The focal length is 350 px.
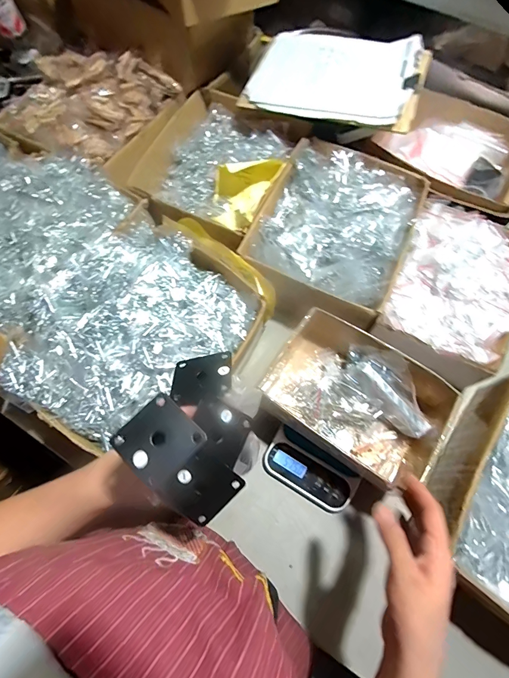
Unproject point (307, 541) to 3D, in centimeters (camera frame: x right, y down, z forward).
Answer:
(8.0, 30.3, 52.3)

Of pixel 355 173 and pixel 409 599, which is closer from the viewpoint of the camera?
pixel 409 599

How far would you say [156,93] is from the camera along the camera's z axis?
0.70 metres

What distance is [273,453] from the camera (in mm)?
555

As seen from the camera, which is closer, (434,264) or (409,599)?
(409,599)

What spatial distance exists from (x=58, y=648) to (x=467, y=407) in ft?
2.04

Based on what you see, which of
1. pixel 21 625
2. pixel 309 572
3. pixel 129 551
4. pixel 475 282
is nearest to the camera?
pixel 21 625

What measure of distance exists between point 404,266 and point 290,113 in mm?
354

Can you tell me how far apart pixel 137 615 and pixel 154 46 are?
0.92 m

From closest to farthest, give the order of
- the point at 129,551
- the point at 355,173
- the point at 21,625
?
the point at 21,625
the point at 129,551
the point at 355,173

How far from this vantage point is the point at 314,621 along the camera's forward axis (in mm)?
479

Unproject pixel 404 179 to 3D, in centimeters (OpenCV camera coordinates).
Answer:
(27.5, -29.3, 64.0)

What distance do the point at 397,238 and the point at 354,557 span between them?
511mm

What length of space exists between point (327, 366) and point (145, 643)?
0.43 metres

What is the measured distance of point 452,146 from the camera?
0.75m

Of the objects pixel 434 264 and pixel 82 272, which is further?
pixel 434 264

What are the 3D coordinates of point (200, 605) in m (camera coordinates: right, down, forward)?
(-0.040, 0.199, 0.260)

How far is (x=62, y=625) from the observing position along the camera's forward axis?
0.679ft

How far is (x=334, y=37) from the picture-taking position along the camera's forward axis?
71.0cm

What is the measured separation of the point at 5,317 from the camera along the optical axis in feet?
1.68

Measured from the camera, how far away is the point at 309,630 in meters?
0.47

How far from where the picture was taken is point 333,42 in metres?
0.71

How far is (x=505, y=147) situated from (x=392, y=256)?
39.7 centimetres
